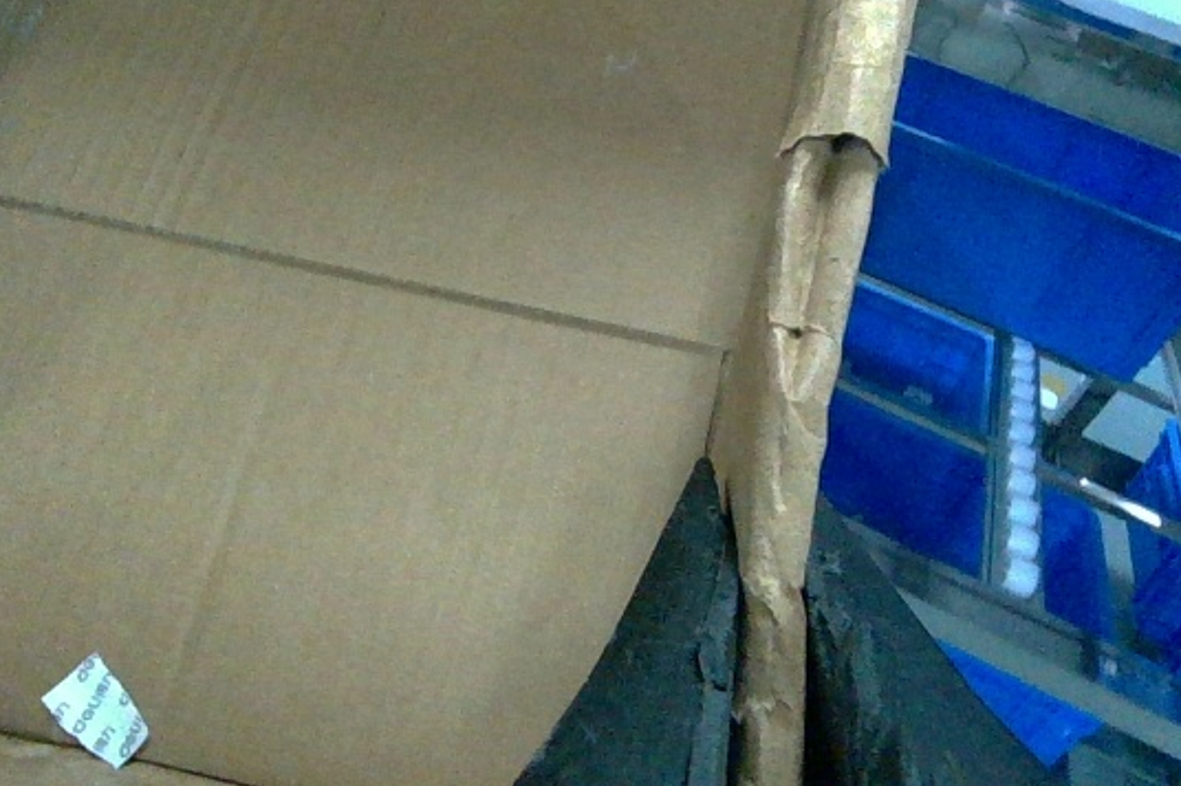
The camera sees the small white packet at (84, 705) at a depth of 24.3 cm.
